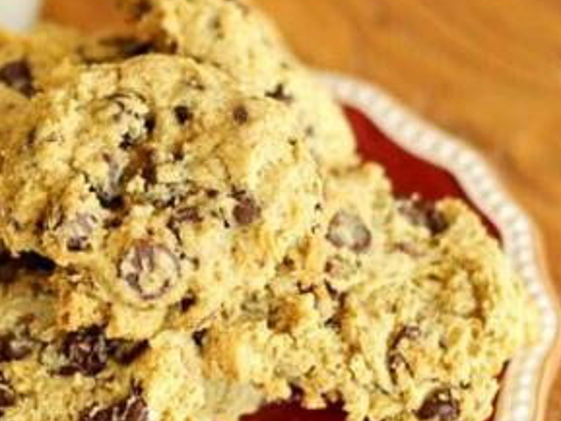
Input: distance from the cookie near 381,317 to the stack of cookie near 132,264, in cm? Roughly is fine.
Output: 6
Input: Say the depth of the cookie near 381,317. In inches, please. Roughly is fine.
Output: 20
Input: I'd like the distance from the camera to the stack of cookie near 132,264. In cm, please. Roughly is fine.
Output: 49
